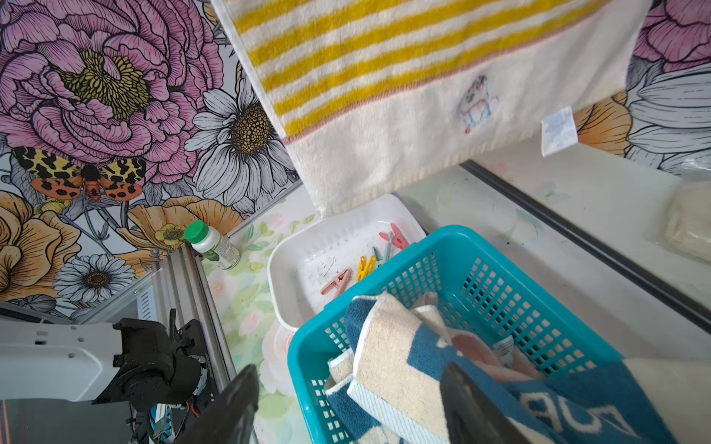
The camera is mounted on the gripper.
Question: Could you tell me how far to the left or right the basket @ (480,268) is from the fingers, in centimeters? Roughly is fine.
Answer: From here, 16 cm to the right.

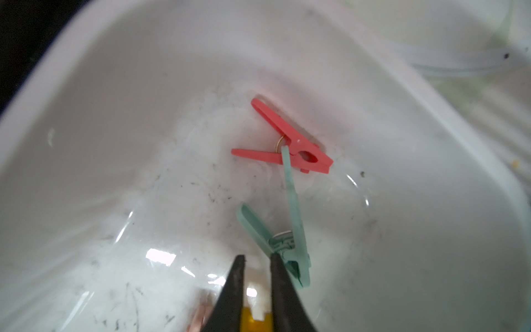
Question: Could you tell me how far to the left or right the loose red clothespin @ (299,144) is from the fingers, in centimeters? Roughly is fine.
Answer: From here, 2 cm to the right.

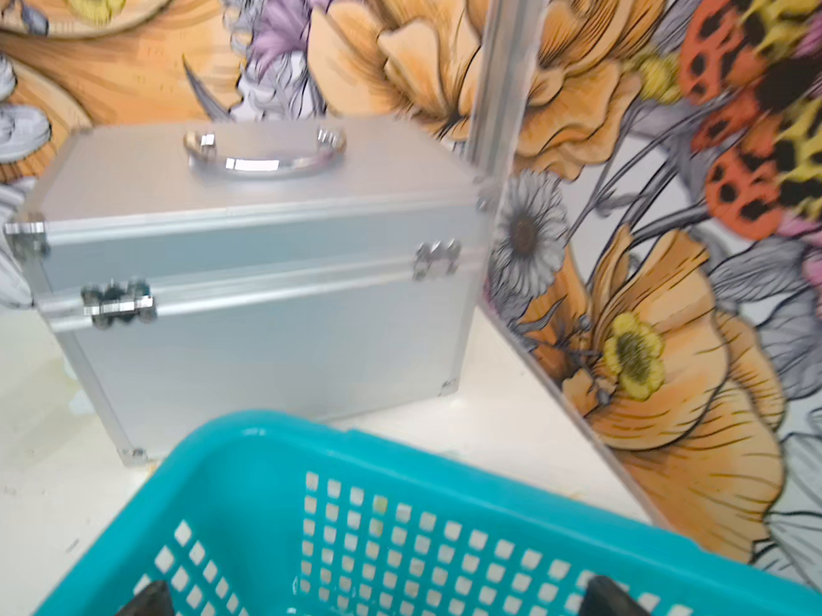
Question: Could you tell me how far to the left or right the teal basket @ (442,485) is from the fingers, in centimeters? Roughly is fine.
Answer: From here, 3 cm to the right.

